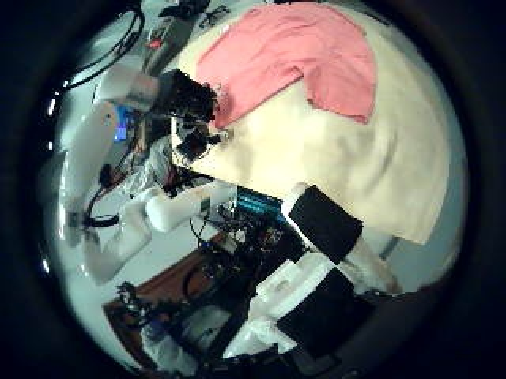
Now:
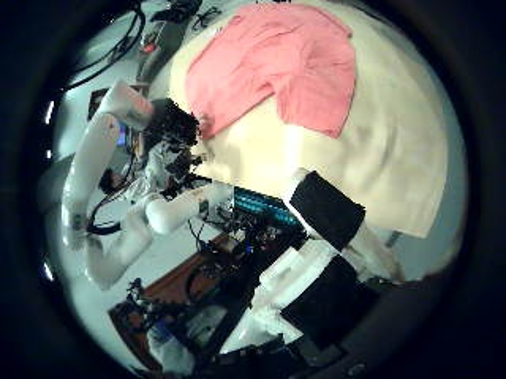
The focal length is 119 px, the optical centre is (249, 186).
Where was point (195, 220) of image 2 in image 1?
[195, 219]
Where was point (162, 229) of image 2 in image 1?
[161, 227]
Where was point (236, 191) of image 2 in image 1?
[239, 191]
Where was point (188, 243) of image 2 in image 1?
[188, 241]
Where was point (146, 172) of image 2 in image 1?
[145, 167]
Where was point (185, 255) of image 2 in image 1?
[184, 252]
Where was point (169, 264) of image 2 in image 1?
[167, 261]
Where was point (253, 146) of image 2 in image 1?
[259, 145]
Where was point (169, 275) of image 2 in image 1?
[167, 272]
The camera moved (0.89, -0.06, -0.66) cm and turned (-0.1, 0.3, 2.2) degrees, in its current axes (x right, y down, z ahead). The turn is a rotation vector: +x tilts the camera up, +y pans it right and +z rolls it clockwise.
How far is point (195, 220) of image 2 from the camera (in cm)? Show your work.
In image 1: (195, 219)
Lens distortion: small
Without the rotation = (195, 219) rotated by (0.1, -0.3, -2.2) degrees = (196, 221)
Shift in x = 196 - 195 = 1 px, too small to triangulate
Depth by eye ≈ 214.6 cm
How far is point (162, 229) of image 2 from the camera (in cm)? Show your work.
In image 1: (161, 227)
Lens distortion: too large to triangulate
Depth by eye ≈ 28.3 cm
